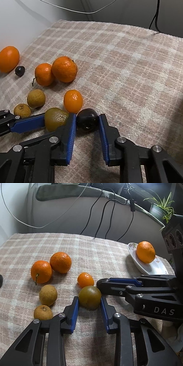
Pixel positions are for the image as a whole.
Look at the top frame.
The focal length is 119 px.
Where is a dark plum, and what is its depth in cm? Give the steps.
Position in the image: (87, 122)
Endpoints: (87, 108), (87, 132)
Span in pixels = 132 − 108 = 24 px
Physical span ≈ 2.5 cm
Depth = focal length × physical span / span in pixels = 119 × 2.5 / 24 = 12.4 cm
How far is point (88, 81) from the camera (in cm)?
16.5
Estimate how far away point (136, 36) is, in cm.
18.5
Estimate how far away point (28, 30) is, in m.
0.307
